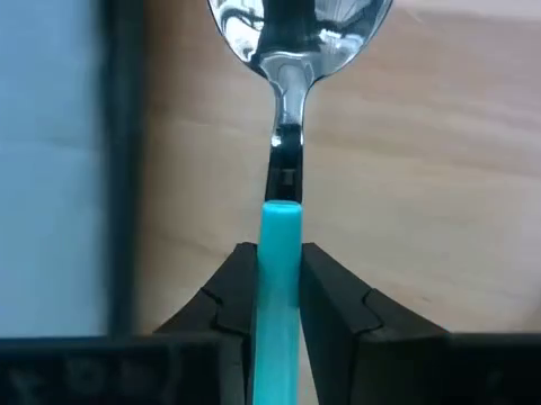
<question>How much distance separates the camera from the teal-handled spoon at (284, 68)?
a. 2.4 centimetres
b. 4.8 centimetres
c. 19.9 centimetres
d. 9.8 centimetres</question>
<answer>d</answer>
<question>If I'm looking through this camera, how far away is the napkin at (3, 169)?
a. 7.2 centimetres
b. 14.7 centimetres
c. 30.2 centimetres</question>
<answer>b</answer>
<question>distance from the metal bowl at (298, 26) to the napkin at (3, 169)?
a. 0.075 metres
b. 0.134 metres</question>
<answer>b</answer>
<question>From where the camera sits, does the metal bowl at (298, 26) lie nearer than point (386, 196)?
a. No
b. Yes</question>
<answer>b</answer>
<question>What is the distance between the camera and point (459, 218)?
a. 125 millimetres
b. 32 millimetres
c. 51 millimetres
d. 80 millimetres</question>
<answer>a</answer>
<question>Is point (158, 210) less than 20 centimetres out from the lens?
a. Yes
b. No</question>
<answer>a</answer>
